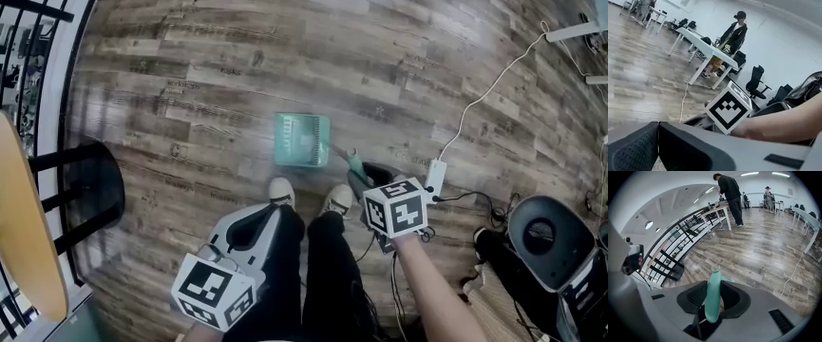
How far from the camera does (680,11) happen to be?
18.710 ft

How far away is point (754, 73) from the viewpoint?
12.607ft

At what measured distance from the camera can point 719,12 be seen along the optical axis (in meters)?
5.263

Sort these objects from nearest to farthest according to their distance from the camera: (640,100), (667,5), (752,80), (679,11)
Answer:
1. (640,100)
2. (752,80)
3. (667,5)
4. (679,11)

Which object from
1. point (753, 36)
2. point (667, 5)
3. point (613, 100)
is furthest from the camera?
point (667, 5)

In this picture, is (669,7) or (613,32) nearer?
(613,32)

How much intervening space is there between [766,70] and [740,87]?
3.296 ft

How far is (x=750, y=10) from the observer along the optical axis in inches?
177.97

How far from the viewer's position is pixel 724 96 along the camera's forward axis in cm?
24.3

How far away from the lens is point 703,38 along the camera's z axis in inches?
91.17

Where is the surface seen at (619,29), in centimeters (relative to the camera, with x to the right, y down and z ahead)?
(-205.8, -125.4, 191.0)

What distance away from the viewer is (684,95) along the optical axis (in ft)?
5.843

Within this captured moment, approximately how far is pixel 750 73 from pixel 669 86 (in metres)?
3.275

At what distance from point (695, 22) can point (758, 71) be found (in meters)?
4.225

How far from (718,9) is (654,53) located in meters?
4.533

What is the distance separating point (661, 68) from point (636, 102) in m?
1.036

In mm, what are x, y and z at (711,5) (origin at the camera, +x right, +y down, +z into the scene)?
(107, -4024, 5569)

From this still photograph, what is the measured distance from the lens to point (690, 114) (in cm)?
155.4

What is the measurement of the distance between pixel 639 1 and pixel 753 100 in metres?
5.113

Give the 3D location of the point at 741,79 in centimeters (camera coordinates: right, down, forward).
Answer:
(91.0, -20.8, 451.1)

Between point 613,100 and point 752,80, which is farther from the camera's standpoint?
point 752,80

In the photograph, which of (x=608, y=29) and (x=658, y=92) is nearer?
(x=658, y=92)

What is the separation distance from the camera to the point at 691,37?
2.279m
